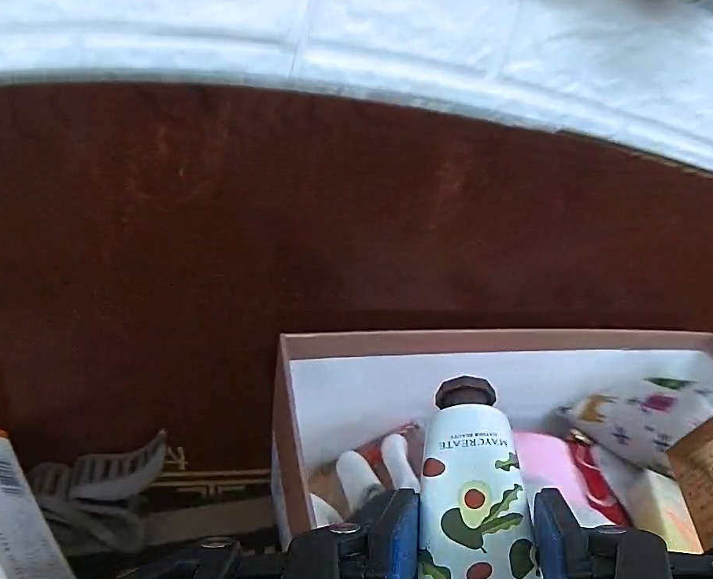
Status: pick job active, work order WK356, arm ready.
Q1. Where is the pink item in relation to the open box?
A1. The pink item is inside the open box.

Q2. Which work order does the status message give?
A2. WK356

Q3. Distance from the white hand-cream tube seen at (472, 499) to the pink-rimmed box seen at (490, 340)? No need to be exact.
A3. 197 millimetres

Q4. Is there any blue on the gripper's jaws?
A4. Yes, there is.

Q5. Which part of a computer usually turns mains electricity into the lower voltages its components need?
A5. The power supply unit

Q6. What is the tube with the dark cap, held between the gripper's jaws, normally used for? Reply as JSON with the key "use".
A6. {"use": "holding and dispensing cream for the skin"}

